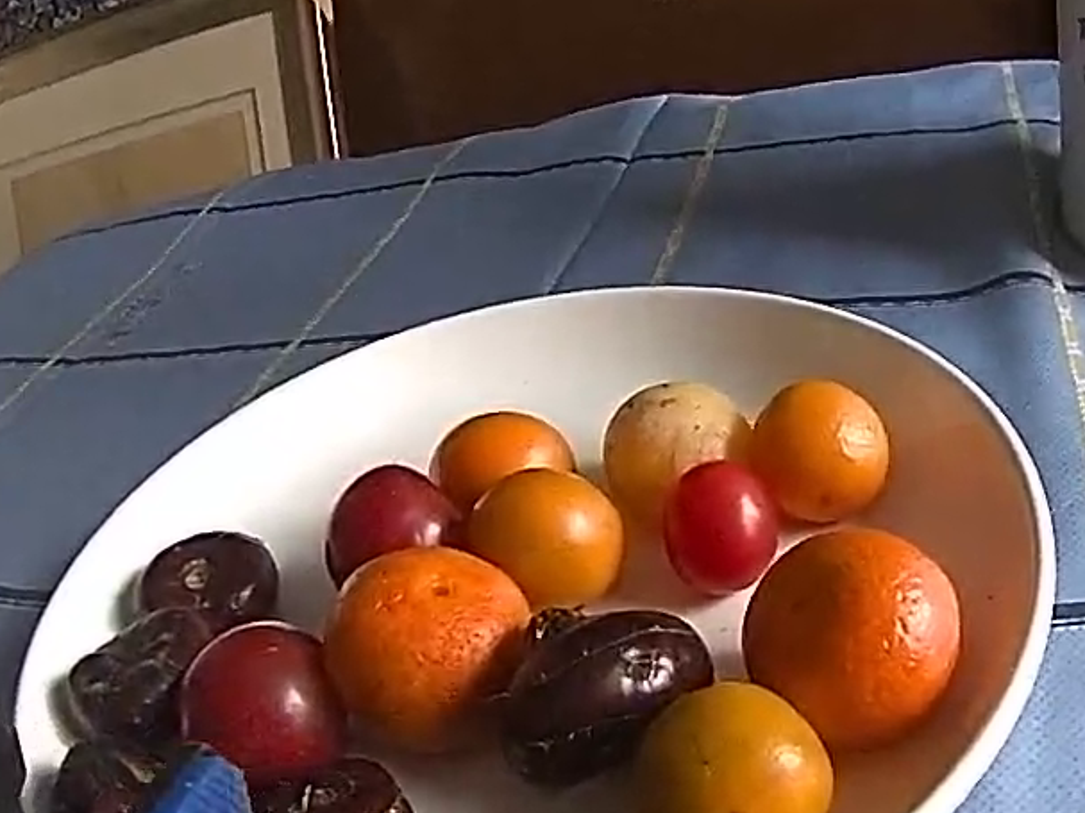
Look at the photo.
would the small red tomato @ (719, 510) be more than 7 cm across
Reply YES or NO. NO
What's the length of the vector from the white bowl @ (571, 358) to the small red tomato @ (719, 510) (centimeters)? 11.5
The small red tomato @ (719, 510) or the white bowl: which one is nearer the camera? small red tomato
